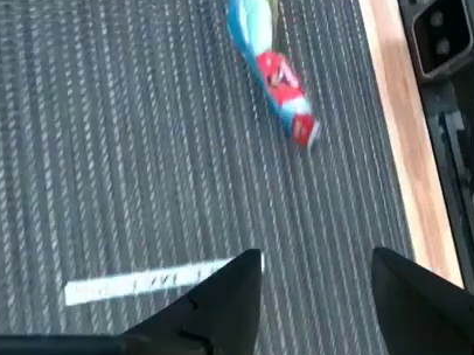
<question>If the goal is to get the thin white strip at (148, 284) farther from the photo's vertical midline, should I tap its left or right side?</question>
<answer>right</answer>
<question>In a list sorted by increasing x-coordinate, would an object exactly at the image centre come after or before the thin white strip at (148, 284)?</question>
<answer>after</answer>
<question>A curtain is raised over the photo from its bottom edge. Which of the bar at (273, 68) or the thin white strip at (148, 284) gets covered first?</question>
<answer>the thin white strip</answer>
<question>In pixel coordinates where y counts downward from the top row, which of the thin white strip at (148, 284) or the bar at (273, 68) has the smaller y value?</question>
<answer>the bar</answer>
